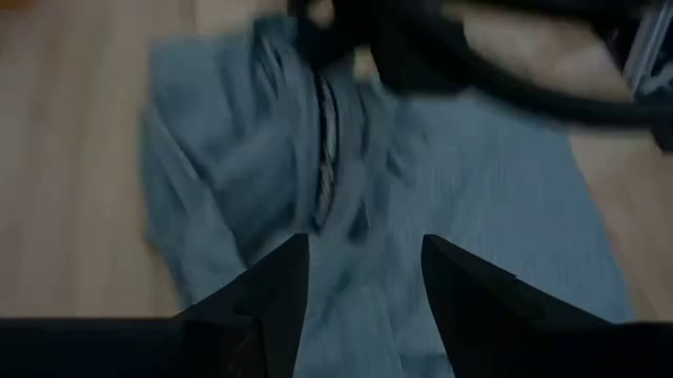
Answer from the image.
Now determine: point (518, 180) or point (21, 44), which is farther from the camera?
point (518, 180)

Which is at less depth: point (414, 257) or point (422, 86)?
point (422, 86)

Would you say point (445, 21) is behind point (232, 152), depth-wise, from the camera's view? True or false?
False.

Estimate how far from the lens point (412, 171) is. (Unit: cm)
22.9

Say how far point (445, 21) is from point (518, 180). (Unit: cm)
17.7

